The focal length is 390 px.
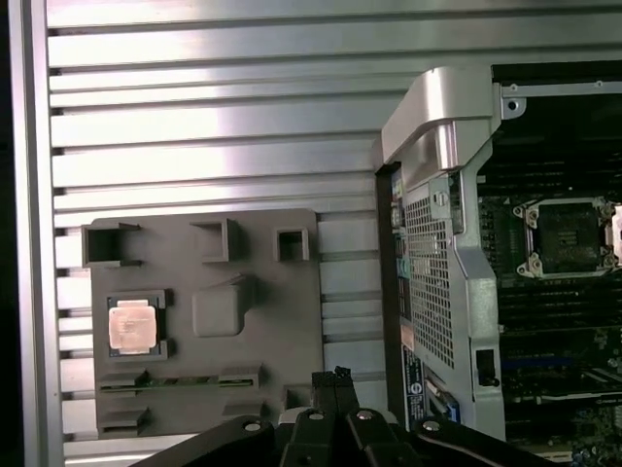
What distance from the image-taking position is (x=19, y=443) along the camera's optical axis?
1.229 ft

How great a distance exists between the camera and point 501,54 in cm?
38.8

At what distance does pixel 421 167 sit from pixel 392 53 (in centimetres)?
17.2

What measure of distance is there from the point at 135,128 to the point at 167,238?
11.5 centimetres

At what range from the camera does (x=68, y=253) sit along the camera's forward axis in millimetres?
375

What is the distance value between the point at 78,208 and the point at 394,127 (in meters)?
0.309

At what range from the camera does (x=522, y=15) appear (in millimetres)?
390

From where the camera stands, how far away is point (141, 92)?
1.248 feet

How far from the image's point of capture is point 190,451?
0.305ft

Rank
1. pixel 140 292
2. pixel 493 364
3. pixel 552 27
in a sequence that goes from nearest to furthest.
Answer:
1. pixel 493 364
2. pixel 140 292
3. pixel 552 27

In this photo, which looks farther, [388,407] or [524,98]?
[388,407]

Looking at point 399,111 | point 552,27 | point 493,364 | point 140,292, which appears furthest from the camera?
point 552,27

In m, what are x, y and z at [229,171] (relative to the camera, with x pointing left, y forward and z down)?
(0.078, 0.380, -0.065)

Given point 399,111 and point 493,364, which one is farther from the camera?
point 399,111

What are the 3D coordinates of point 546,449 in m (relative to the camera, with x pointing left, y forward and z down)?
(-0.222, 0.356, 0.198)

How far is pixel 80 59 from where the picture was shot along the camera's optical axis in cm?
38.0

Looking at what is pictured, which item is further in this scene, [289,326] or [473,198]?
[289,326]

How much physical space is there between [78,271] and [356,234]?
0.276 m

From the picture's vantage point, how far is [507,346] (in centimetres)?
35.9

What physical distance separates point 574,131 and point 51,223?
490 millimetres

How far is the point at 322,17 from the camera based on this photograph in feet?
1.266

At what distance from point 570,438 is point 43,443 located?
503mm

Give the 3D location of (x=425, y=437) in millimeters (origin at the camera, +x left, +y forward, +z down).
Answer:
(-32, 106, 55)
